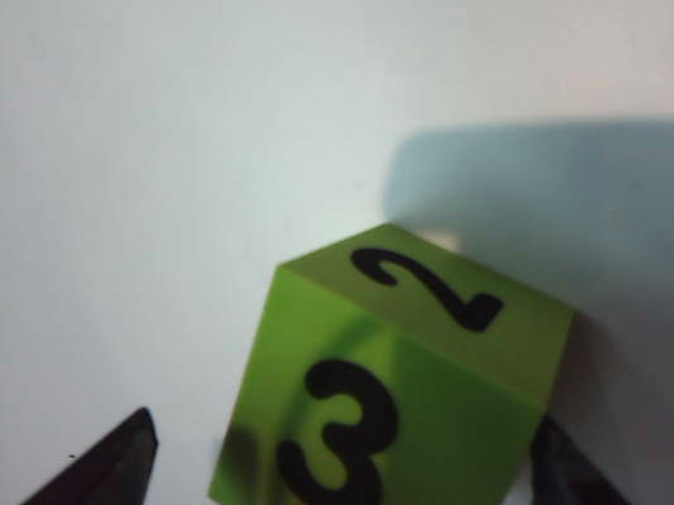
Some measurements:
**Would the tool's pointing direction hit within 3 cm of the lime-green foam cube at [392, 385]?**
Yep.

